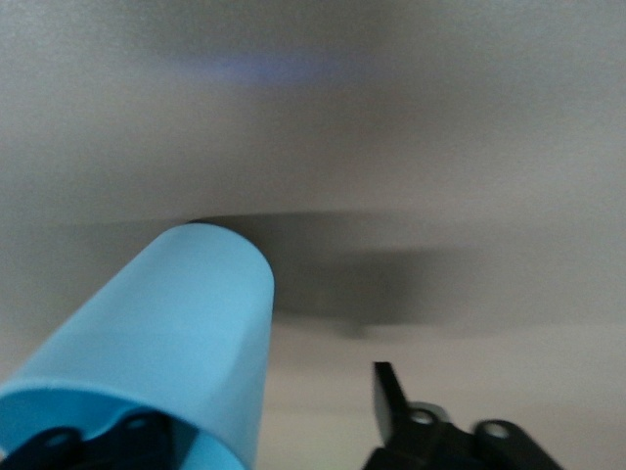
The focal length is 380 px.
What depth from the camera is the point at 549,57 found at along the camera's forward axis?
4.32 inches

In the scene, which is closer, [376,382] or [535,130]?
[535,130]

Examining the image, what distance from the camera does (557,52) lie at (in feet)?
0.357

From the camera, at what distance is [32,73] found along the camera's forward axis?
13.1 cm

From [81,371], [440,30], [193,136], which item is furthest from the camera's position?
[193,136]

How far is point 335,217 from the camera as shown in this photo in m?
0.150

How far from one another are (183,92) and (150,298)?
7.0 cm

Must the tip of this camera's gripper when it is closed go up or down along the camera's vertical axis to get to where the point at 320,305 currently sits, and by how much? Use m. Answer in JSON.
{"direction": "up", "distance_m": 0.027}

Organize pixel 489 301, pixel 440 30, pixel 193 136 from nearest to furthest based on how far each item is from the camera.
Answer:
pixel 440 30
pixel 193 136
pixel 489 301

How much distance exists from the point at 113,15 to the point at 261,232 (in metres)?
0.089

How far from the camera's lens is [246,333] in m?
0.127

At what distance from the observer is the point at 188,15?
115 millimetres

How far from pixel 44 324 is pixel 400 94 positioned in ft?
0.746

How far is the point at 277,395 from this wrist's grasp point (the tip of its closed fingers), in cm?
7.4

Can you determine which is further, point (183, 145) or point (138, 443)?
point (183, 145)

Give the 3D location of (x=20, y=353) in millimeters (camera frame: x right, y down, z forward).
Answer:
(-187, 74, 237)

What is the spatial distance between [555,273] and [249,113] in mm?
135

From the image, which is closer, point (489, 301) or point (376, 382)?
point (376, 382)

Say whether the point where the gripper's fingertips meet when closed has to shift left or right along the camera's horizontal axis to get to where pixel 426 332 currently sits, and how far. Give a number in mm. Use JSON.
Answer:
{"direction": "right", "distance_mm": 64}

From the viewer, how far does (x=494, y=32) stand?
10.8 centimetres

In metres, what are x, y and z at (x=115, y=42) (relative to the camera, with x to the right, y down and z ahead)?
(-0.065, -0.063, 0.122)

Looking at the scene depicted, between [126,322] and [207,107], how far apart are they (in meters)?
0.075

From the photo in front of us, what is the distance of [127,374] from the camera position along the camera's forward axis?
3.57 inches

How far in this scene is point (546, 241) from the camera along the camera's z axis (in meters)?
0.145

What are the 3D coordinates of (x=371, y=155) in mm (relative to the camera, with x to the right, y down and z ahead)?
(20, -29, 134)

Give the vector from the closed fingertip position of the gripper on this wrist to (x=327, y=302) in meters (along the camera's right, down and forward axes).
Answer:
(0.016, -0.029, 0.014)

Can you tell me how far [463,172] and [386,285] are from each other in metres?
0.059
